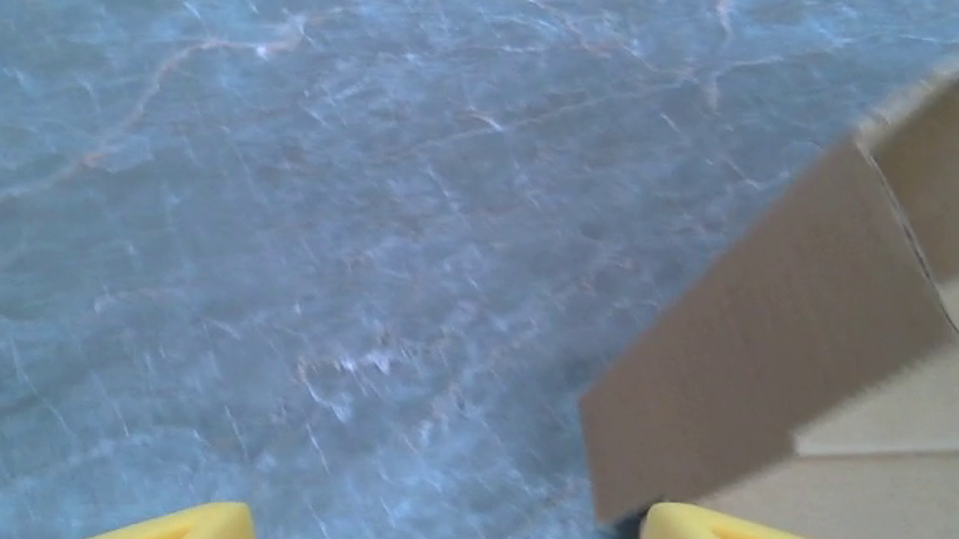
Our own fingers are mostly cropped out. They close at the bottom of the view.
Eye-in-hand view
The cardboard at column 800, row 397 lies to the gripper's right.
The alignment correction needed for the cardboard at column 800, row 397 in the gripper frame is 8.7 centimeters right and 2.1 centimeters down.
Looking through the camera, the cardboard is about 15.9 centimeters away.
